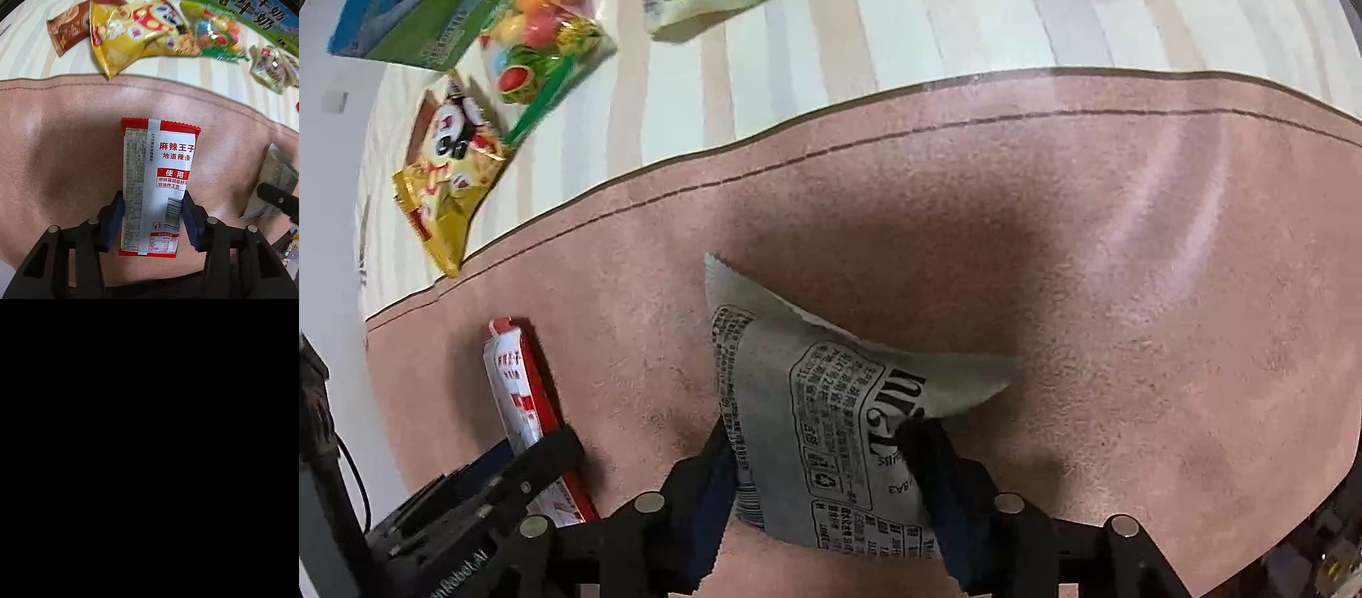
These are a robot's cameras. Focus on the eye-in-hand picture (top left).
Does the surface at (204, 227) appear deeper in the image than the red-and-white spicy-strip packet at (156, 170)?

No.

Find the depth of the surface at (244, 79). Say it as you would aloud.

Sixteen centimetres.

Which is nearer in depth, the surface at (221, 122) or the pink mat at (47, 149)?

The pink mat at (47, 149).

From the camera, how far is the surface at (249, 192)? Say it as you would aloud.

Seventeen centimetres.

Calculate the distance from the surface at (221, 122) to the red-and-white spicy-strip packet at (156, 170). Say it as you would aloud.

Ten centimetres.

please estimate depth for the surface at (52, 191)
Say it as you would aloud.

Twelve centimetres.

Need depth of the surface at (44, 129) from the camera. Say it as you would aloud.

Twelve centimetres.

